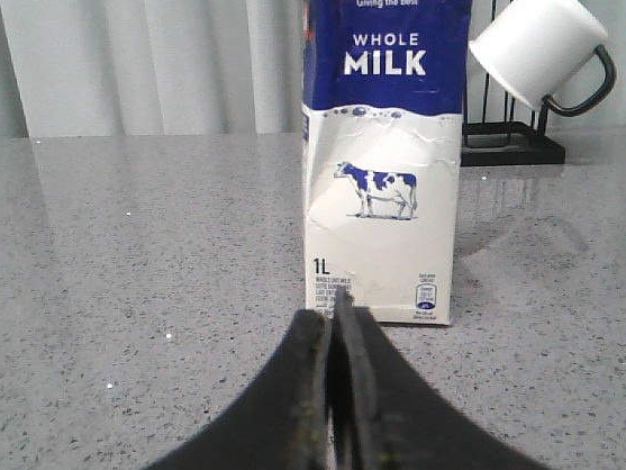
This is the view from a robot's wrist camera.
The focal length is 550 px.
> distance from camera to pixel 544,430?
roughly 22.3 cm
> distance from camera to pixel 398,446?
roughly 6.4 cm
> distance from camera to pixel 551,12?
roughly 46.2 cm
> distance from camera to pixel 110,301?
roughly 33.0 cm
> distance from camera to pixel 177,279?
roughly 35.3 cm
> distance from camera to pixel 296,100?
roughly 70.3 cm
